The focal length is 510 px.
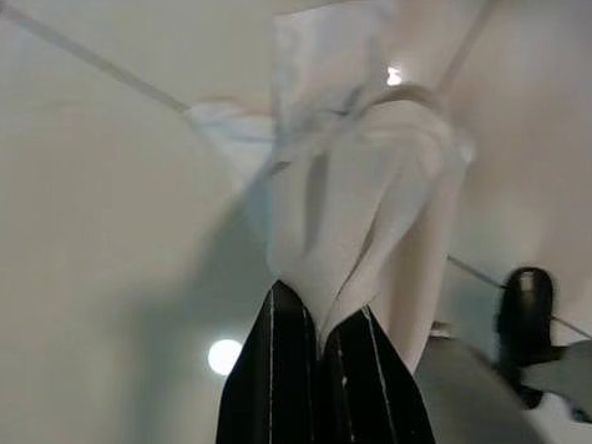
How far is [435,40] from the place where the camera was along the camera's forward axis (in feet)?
2.28

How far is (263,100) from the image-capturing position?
2.298 feet

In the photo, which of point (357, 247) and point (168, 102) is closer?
point (357, 247)

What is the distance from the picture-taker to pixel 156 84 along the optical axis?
70.4 cm

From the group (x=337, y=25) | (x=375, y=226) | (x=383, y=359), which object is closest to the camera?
(x=383, y=359)

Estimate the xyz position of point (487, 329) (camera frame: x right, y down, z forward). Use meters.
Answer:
(0.261, 0.146, 0.700)

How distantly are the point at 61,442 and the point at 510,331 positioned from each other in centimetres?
70.5

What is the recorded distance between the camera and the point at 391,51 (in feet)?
2.27

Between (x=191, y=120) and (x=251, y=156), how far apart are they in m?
0.10

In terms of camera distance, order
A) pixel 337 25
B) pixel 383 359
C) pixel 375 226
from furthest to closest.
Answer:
1. pixel 337 25
2. pixel 375 226
3. pixel 383 359

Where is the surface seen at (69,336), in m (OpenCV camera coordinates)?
(-0.365, 0.184, 0.805)

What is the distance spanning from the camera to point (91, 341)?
2.590 ft

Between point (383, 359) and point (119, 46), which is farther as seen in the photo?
point (119, 46)

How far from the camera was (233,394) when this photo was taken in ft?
0.24

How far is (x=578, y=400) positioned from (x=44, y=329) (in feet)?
2.45

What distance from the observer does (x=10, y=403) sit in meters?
0.82

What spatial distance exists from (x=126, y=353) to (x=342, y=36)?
56.5cm

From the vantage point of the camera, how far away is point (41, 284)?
2.611 ft

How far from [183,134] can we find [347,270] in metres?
0.65

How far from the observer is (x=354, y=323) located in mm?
83

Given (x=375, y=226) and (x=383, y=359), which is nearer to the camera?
(x=383, y=359)

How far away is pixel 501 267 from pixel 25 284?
0.72 m

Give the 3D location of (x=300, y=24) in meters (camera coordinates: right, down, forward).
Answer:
(0.007, -0.267, 0.683)
